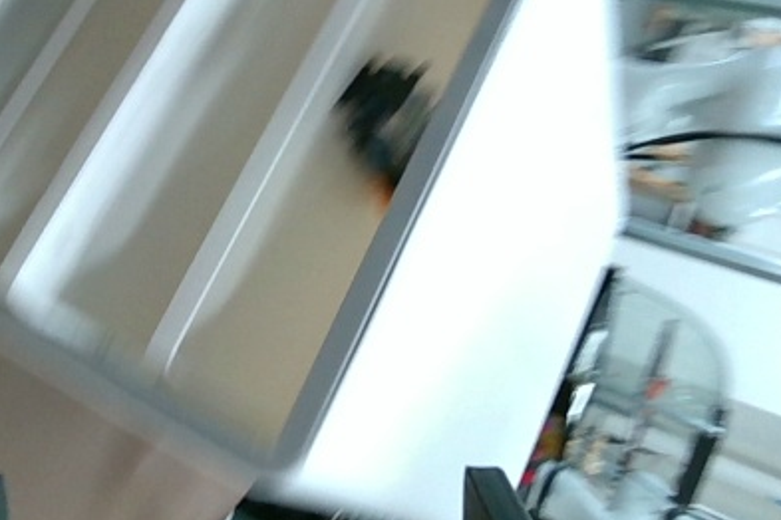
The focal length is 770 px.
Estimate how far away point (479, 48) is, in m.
0.28
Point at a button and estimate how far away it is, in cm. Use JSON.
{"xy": [384, 118], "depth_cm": 32.8}
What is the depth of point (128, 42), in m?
0.36
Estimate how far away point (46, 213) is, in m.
0.31
